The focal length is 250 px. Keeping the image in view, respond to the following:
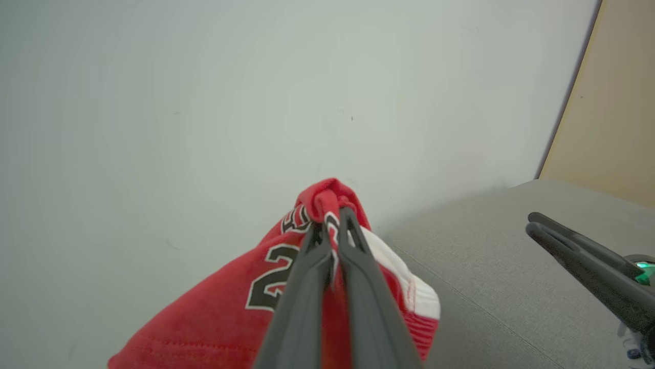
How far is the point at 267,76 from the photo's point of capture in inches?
17.04

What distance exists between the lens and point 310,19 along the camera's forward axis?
436 mm

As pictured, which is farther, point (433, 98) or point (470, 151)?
point (470, 151)

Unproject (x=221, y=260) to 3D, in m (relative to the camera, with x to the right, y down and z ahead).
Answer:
(-0.211, 0.169, 0.503)

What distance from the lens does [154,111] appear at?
36.0 centimetres

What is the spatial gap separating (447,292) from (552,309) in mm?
166

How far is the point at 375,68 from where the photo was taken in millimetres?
558

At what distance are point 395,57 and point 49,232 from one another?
0.701 meters

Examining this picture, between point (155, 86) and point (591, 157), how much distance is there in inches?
60.26

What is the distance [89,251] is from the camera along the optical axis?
0.370 meters

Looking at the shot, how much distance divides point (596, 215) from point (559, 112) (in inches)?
27.14

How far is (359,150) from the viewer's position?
2.041ft

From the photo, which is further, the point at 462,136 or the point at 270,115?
the point at 462,136

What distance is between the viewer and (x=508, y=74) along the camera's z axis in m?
0.865

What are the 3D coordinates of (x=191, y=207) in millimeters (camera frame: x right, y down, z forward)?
(-236, 54, 438)

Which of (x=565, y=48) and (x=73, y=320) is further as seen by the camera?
(x=565, y=48)

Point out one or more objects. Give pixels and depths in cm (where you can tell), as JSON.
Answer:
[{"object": "jersey", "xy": [220, 307]}, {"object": "sofa", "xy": [511, 287], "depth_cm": 44.4}]

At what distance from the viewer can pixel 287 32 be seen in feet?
1.386
